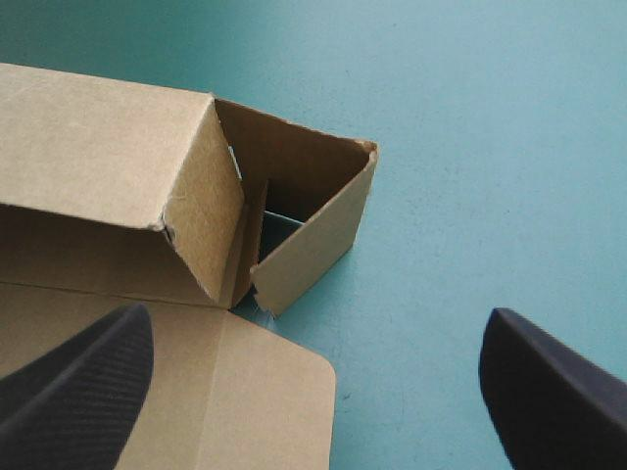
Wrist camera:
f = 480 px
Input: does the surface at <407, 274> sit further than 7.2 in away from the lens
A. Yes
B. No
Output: A.
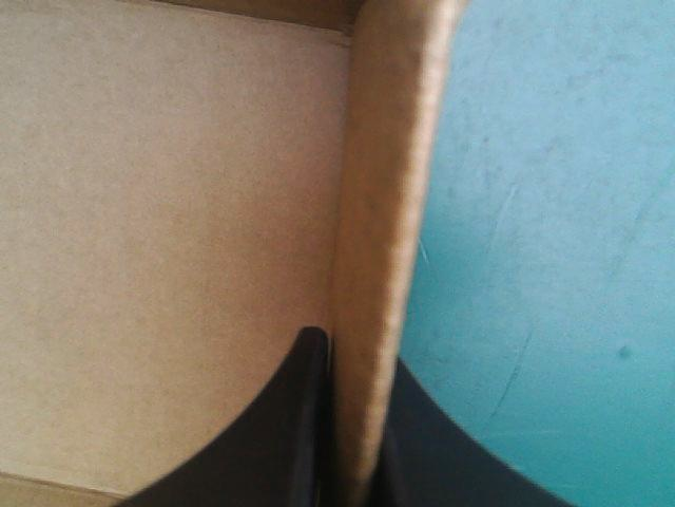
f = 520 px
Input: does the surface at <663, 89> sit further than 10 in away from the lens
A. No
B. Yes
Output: A.
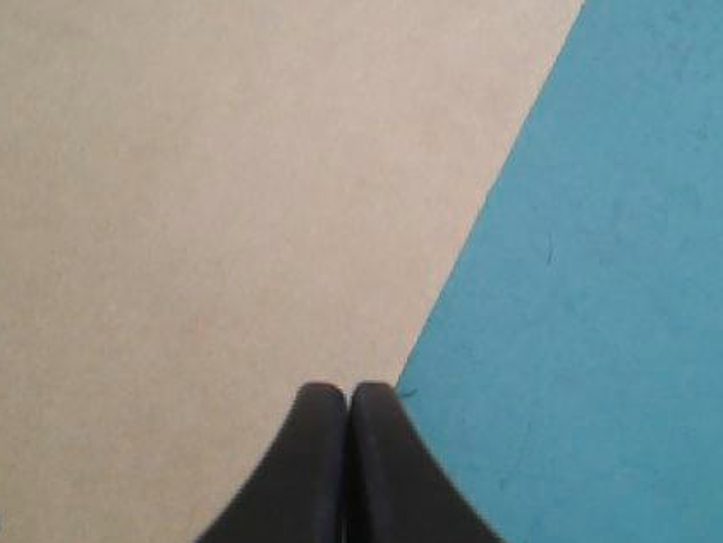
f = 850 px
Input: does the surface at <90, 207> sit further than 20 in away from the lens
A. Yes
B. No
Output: B.
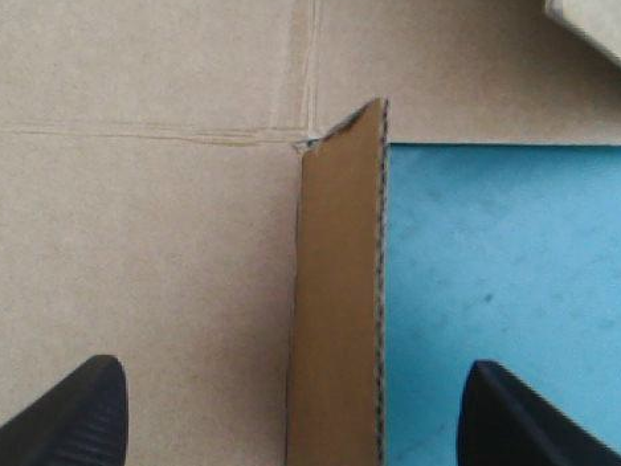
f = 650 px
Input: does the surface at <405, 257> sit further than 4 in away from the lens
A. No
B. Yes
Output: B.
